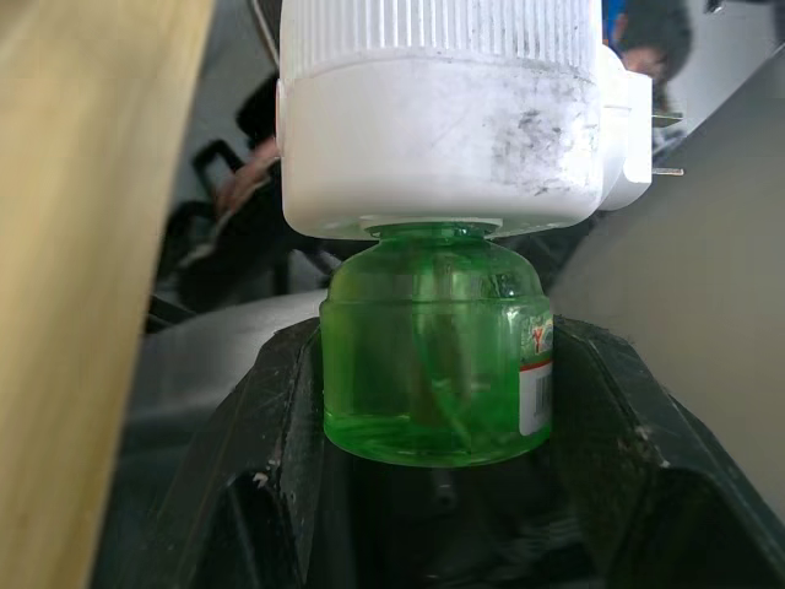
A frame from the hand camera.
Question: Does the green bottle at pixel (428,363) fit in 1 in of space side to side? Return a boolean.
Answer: False

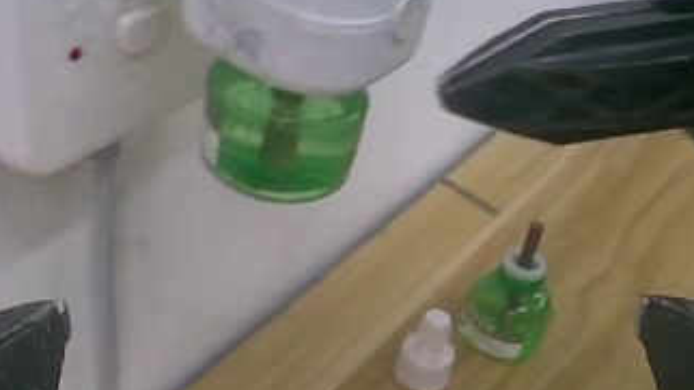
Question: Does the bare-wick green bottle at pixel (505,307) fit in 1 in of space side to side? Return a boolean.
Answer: False

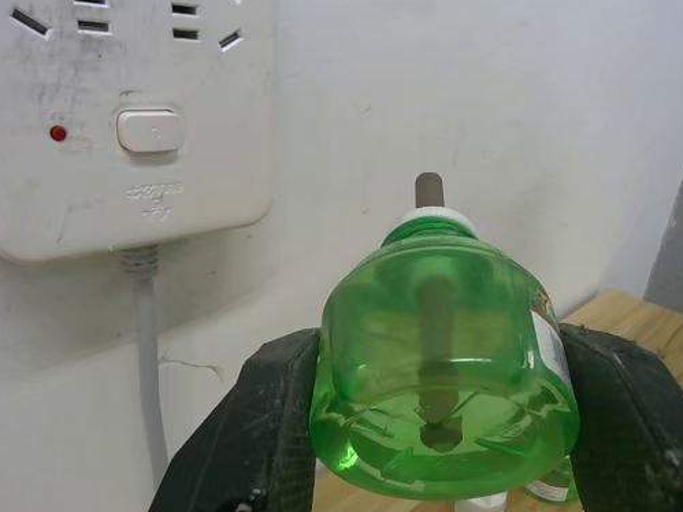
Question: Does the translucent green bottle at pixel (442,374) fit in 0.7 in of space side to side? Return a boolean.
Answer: False

